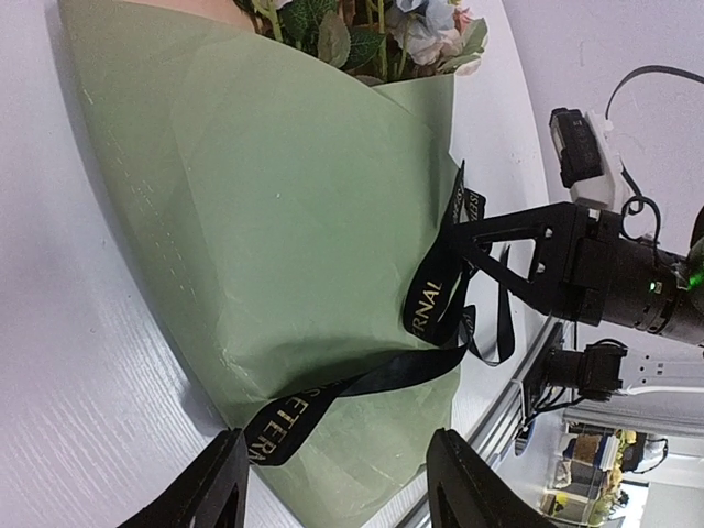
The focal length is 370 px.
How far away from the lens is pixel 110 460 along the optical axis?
0.468 feet

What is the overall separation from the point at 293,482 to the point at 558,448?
84.5 cm

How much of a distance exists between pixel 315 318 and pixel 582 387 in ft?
1.683

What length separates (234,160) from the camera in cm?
13.8

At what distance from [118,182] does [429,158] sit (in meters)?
0.173

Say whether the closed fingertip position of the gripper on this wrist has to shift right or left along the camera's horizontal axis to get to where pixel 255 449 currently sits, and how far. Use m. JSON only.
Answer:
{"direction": "left", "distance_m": 0.041}

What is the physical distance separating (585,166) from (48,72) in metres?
0.307

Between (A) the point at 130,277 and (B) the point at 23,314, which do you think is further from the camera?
(A) the point at 130,277

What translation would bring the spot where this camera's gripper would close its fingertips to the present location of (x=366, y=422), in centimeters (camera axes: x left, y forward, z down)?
(-1.5, 12.6, 5.3)

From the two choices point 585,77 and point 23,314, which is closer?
point 23,314

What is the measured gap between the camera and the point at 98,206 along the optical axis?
0.145 meters

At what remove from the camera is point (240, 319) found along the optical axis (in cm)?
15.4

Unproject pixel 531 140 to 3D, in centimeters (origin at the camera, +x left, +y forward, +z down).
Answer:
(-31.1, 54.3, -19.2)

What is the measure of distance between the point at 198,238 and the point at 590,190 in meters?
0.231

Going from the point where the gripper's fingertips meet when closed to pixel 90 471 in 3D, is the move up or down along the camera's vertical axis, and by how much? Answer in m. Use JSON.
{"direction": "down", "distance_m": 0.053}

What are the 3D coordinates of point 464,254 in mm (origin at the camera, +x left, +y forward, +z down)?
(-77, 228, -2)

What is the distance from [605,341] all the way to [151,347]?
62.6 centimetres

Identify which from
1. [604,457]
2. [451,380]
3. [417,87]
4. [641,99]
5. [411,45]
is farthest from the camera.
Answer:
[604,457]

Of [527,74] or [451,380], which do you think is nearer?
[451,380]

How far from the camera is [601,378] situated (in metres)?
0.447

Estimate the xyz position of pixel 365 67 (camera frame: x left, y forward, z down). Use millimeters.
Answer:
(-13, 195, -108)

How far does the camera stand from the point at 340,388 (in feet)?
0.600

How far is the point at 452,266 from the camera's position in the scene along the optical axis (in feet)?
0.818

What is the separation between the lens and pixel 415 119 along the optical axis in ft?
0.664

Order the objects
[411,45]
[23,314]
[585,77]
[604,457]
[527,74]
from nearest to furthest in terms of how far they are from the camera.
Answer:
[23,314] < [411,45] < [585,77] < [527,74] < [604,457]

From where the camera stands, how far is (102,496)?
13.6 centimetres

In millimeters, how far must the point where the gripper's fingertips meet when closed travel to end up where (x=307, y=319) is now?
89
